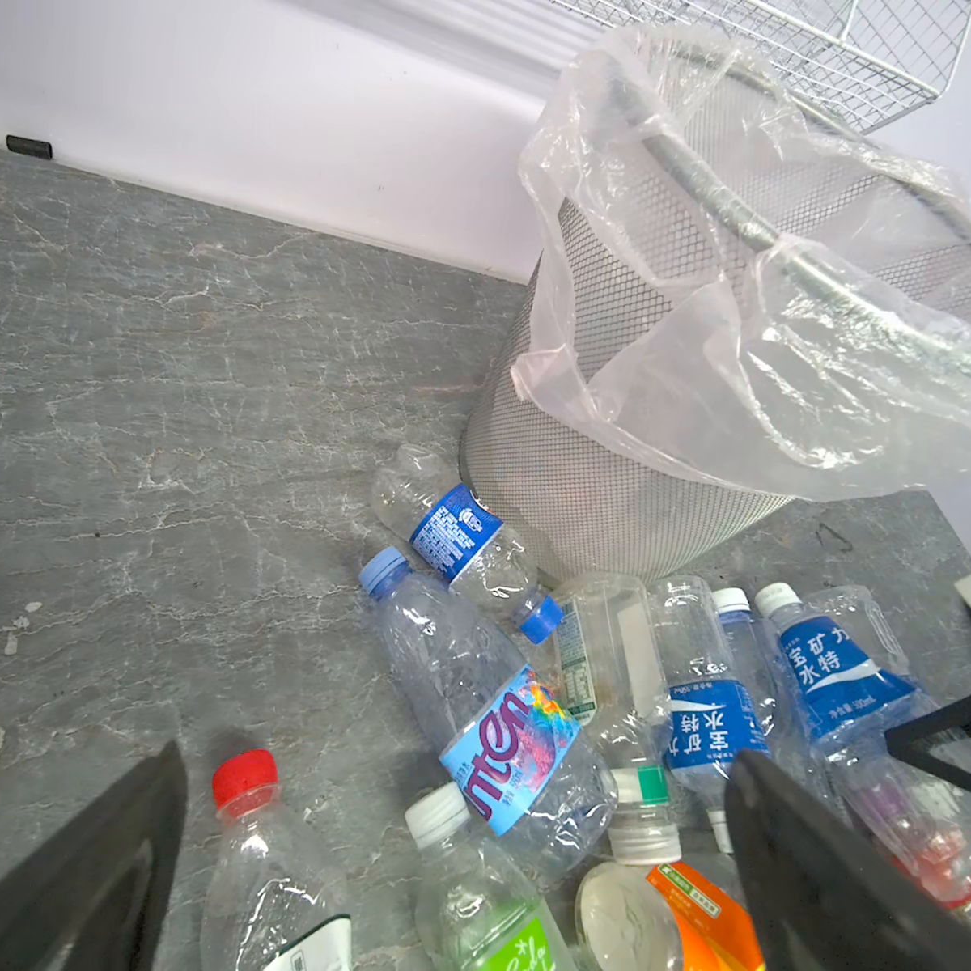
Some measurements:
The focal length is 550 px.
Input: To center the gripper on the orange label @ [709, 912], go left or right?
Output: Right, judging by the image.
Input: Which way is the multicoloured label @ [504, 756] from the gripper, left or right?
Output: Looks like right.
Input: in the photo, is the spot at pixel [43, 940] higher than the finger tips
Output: Nope.
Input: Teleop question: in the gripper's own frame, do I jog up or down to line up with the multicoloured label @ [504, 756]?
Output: It's down.
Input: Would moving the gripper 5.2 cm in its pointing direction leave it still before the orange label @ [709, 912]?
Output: Yep.
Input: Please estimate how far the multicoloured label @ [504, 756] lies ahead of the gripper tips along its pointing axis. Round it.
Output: Approx. 14 cm.
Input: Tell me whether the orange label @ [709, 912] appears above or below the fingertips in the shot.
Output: The orange label @ [709, 912] appears below the fingertips in the shot.
